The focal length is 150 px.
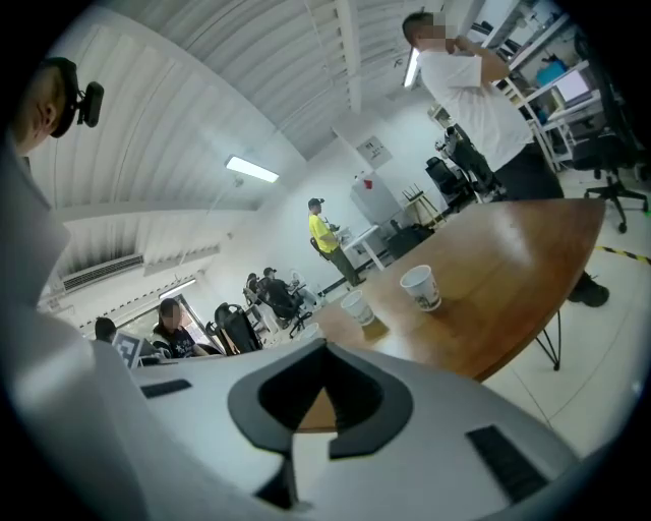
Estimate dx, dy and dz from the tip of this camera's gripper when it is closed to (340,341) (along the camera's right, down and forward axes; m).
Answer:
(0.055, 0.211, 0.344)

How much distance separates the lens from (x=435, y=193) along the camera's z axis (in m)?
2.584

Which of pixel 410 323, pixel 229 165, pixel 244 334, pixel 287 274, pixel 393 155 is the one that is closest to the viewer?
pixel 410 323

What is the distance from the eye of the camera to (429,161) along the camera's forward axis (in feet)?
8.097

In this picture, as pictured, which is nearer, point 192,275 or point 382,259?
point 382,259

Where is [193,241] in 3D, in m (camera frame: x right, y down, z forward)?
(-3.105, -0.389, 2.967)

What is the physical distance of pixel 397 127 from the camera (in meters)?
2.467

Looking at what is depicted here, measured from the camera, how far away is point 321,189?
3.135 meters

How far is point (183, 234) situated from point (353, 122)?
165.62 inches

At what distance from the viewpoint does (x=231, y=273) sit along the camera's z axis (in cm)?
407.2

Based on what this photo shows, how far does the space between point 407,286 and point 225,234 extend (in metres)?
4.635

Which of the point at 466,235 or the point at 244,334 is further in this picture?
the point at 244,334

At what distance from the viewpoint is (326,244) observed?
94.32 inches

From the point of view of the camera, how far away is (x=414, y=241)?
2126 millimetres

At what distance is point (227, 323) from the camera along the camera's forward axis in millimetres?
891

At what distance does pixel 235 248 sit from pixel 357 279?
338.0 cm

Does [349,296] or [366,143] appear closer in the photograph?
[349,296]

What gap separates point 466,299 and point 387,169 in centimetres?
318.5

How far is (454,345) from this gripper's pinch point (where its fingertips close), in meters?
0.265

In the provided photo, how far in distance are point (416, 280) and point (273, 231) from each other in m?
3.615

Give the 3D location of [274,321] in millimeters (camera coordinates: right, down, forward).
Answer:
(-1247, 1538, 3492)

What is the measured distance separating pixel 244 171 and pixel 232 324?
6.497ft

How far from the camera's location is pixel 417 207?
257.2 centimetres

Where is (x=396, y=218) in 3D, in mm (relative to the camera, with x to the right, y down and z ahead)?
(1234, -694, 2486)

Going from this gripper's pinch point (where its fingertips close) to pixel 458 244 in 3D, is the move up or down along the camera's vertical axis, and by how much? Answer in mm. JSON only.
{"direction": "up", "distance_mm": 99}

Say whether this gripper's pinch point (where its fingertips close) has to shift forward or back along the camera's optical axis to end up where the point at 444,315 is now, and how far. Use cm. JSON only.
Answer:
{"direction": "forward", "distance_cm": 16.0}

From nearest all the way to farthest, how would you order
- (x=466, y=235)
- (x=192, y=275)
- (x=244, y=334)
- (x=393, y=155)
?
1. (x=466, y=235)
2. (x=244, y=334)
3. (x=393, y=155)
4. (x=192, y=275)
